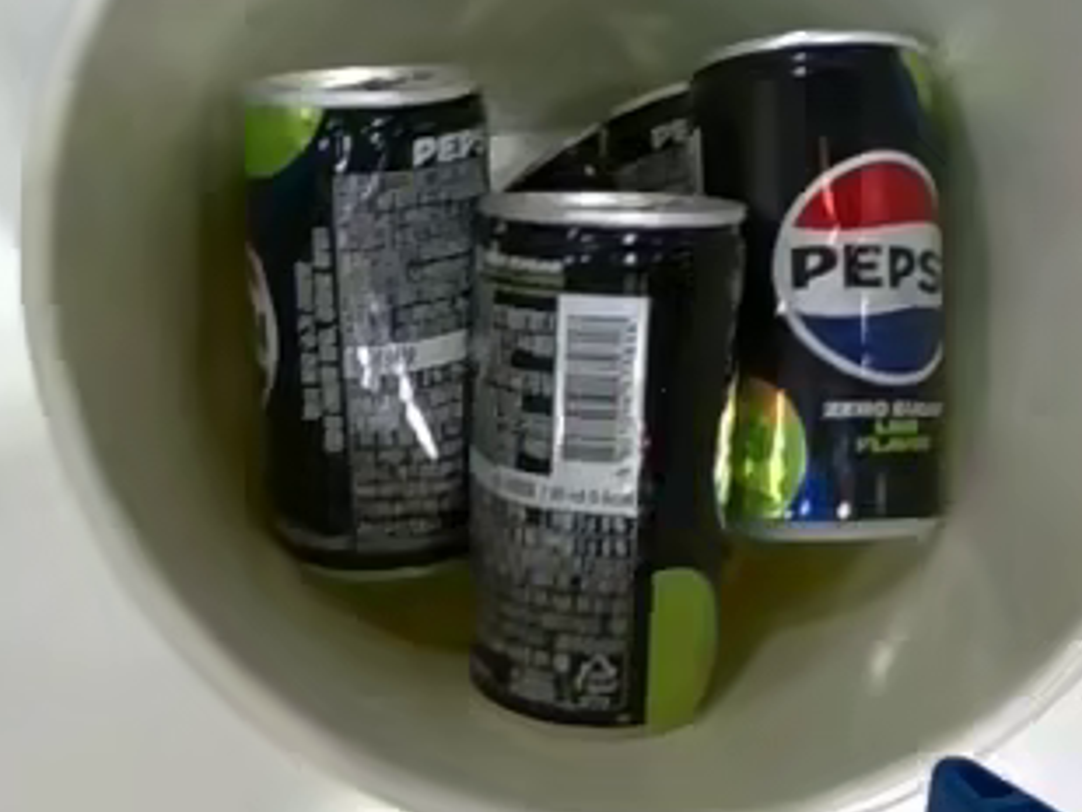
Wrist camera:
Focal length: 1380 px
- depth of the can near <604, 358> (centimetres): 25
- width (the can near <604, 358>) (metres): 0.05
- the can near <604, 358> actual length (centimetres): 10
